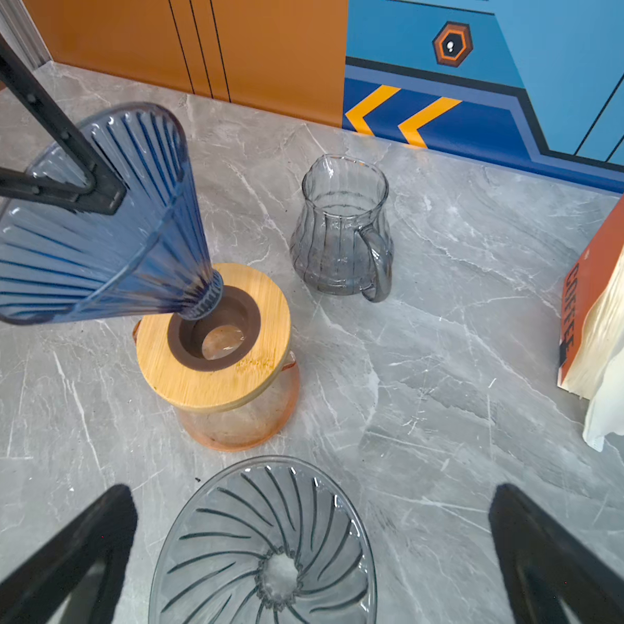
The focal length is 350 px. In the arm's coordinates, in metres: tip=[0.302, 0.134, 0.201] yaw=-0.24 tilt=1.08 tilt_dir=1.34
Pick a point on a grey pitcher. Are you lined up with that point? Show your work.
Grey pitcher: pixel (341, 241)
Going straight down, the gripper lands at: (318, 534)
Error right in the picture ≈ 0.024 m
Error up in the picture ≈ 0.207 m
Picture right, in the arm's axes = (cos(yaw), sin(yaw)) = (cos(-0.24), sin(-0.24)) = (0.971, -0.238)
Picture up, in the arm's axes = (-sin(yaw), cos(yaw)) = (0.238, 0.971)
Move = error right * picture right + error up * picture up = 0.024 * (0.971, -0.238) + 0.207 * (0.238, 0.971) = (0.073, 0.195) m
Goal = tip + move = (0.302, 0.134) + (0.073, 0.195) = (0.375, 0.329) m
Length of the move = sqrt(0.073^2 + 0.195^2) = 0.208 m
Lined up (within 0.02 m)? 0.208 >= 0.02, so no
